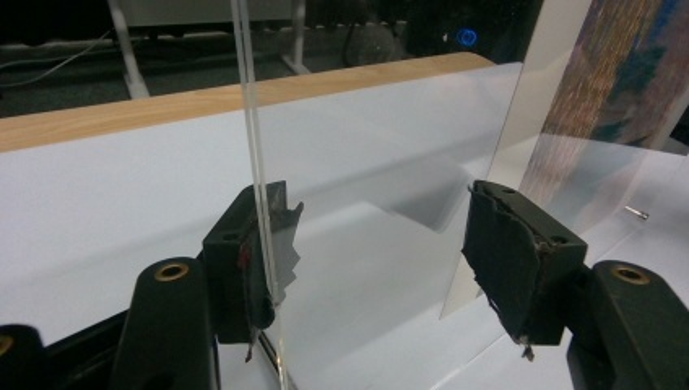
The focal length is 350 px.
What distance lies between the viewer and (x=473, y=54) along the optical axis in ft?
0.294

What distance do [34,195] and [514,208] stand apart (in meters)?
0.287

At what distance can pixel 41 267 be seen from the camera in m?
0.198

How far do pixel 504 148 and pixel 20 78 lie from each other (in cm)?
195.1

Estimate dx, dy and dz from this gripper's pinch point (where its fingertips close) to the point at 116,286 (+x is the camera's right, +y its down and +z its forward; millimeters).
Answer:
(-138, 49, 84)

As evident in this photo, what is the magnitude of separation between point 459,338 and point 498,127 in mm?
137

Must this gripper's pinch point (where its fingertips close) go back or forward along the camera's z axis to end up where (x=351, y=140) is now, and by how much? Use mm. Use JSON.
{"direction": "back", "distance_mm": 29}

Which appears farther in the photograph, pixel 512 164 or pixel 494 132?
pixel 512 164

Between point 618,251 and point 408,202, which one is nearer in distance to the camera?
point 408,202

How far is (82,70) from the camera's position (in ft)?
5.058

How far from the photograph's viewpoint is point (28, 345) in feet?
0.178

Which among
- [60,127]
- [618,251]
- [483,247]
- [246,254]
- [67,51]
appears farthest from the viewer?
[67,51]

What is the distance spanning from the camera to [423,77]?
0.280 ft

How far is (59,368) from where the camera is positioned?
0.058 meters

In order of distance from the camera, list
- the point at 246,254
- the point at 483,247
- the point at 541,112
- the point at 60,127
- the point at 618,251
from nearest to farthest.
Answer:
1. the point at 246,254
2. the point at 483,247
3. the point at 541,112
4. the point at 618,251
5. the point at 60,127

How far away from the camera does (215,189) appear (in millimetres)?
261

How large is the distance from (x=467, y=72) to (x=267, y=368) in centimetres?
16.1

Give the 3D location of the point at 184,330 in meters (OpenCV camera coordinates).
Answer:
(-0.025, 0.021, 0.055)

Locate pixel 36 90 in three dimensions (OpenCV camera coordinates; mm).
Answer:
(-1223, -418, 1390)

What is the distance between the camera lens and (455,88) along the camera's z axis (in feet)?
0.301

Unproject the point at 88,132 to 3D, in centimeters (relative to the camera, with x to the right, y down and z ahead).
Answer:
(-23.0, -5.7, 31.5)

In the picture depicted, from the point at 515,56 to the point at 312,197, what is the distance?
6.9 cm

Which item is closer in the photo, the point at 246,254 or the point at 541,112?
the point at 246,254

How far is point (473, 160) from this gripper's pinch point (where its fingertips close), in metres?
0.035

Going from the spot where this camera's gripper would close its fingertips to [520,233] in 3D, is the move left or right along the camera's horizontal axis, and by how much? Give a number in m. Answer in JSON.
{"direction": "right", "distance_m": 0.031}

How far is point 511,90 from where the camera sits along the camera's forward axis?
10.5cm
